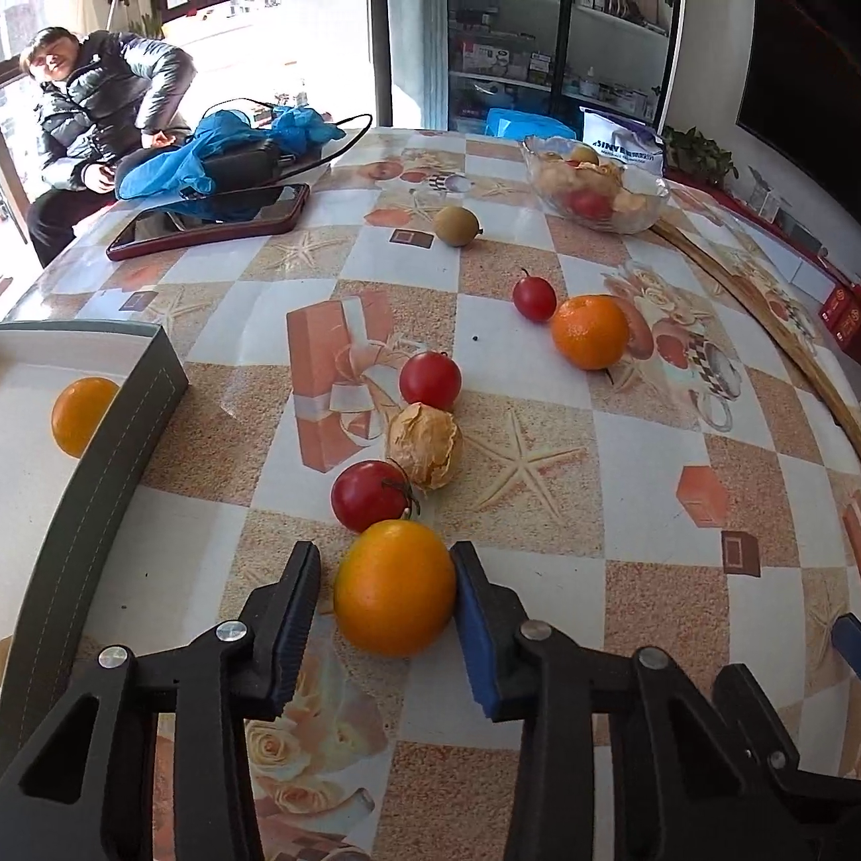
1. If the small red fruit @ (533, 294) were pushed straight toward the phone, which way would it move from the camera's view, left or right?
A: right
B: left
B
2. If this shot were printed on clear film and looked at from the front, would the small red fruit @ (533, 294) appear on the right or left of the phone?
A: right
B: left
A
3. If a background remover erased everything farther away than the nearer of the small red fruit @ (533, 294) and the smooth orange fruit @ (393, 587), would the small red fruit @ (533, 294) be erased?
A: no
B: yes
B
